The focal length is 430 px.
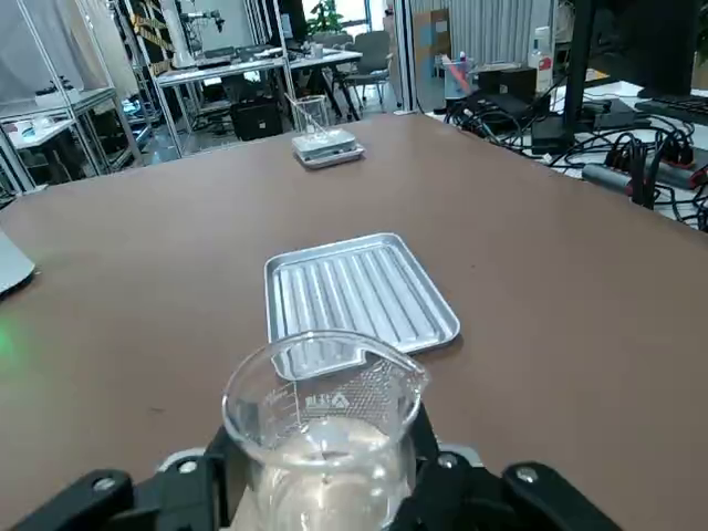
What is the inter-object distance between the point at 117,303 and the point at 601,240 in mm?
666

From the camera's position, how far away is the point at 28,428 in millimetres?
414

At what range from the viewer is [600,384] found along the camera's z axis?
367 millimetres

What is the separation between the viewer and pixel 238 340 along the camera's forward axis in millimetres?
487

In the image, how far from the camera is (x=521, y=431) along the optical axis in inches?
13.34

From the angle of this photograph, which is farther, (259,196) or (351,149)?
(351,149)

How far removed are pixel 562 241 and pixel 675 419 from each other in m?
0.293

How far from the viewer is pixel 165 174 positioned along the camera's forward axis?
1149mm

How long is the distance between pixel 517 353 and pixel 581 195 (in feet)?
1.315

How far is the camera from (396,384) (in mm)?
166

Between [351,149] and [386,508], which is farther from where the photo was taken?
[351,149]

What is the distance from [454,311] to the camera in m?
0.480

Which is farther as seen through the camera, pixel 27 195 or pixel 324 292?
pixel 27 195

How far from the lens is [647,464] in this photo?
30.3 centimetres

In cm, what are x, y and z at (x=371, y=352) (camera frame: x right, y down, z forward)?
(0.6, 3.5, 17.4)

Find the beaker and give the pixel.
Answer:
(323,426)

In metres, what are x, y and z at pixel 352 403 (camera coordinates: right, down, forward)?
(-0.001, 0.055, 0.174)

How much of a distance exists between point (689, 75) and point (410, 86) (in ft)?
2.455
